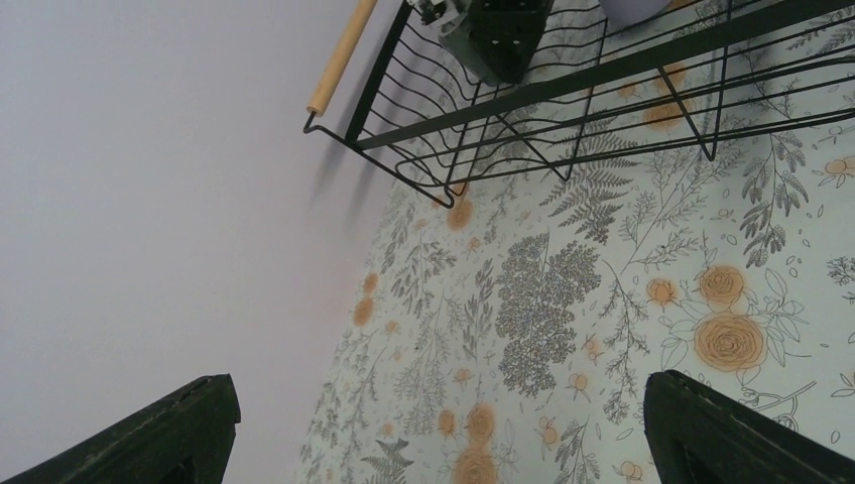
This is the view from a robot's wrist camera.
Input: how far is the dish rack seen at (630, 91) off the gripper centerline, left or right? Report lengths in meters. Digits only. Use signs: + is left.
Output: -0.193
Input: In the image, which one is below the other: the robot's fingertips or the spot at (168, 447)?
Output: the spot at (168, 447)
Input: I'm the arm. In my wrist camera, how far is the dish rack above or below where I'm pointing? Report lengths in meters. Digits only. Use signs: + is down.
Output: -0.024
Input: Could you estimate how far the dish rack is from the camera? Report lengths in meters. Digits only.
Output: 0.431
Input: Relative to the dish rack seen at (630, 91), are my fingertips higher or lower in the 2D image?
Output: lower
